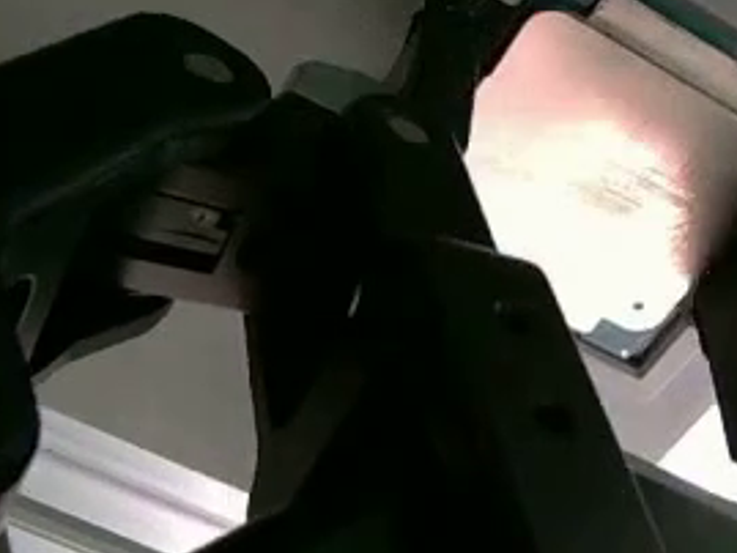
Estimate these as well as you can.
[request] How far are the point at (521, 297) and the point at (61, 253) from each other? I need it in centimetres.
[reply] 3.8
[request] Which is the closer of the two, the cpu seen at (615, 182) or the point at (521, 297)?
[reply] point at (521, 297)
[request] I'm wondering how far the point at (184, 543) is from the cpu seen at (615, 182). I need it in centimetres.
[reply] 13.8
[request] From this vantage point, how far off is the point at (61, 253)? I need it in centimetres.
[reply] 9.5
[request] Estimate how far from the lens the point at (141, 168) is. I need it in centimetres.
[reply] 9.7
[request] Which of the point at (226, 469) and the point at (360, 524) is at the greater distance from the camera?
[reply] point at (226, 469)
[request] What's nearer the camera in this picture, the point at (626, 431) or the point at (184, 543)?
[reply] point at (626, 431)
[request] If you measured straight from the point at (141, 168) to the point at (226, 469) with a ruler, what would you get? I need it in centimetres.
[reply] 12.7
